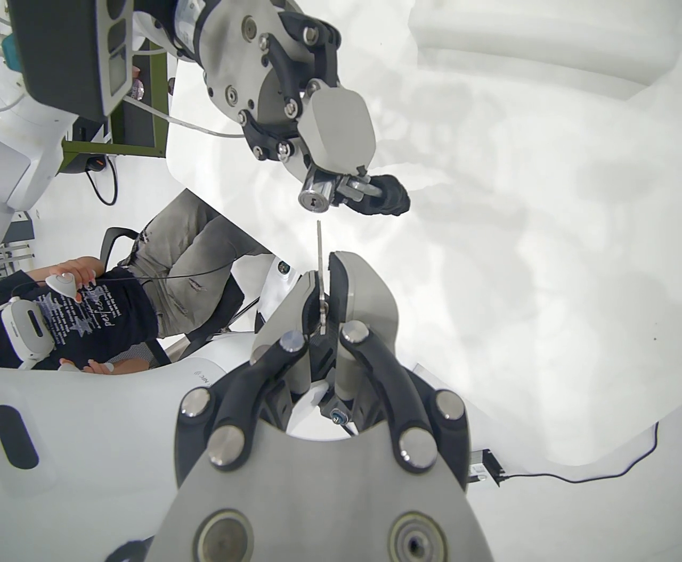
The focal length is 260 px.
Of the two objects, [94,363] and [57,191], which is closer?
[94,363]

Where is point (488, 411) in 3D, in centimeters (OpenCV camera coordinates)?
(23.9, 21.3, 37.0)

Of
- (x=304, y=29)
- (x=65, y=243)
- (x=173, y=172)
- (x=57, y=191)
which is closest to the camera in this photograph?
(x=304, y=29)

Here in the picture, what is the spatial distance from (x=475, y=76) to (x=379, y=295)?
0.340 metres

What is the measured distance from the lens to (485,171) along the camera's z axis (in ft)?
1.000

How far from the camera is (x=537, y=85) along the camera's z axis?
257mm

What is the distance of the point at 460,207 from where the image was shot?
328mm

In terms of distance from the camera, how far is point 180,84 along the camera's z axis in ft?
1.725

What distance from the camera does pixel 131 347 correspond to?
2.746 ft

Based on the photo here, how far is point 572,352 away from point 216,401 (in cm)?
41.2

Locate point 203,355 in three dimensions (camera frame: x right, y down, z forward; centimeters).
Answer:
(-22.9, 15.0, 45.0)

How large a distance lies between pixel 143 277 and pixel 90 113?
2.831 feet

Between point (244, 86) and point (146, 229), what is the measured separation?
36.02 inches

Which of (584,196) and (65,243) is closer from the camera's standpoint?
(584,196)

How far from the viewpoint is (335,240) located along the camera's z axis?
435 mm

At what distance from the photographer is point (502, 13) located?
0.767ft

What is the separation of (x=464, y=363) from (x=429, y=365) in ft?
0.177

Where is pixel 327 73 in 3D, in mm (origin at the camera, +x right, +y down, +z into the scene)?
(-2, -108, 134)

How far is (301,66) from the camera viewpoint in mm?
132

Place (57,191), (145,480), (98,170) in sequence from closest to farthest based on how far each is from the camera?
(145,480) → (98,170) → (57,191)

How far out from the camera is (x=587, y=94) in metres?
0.236

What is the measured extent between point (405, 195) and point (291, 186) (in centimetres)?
32.4

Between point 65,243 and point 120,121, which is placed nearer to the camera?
point 120,121
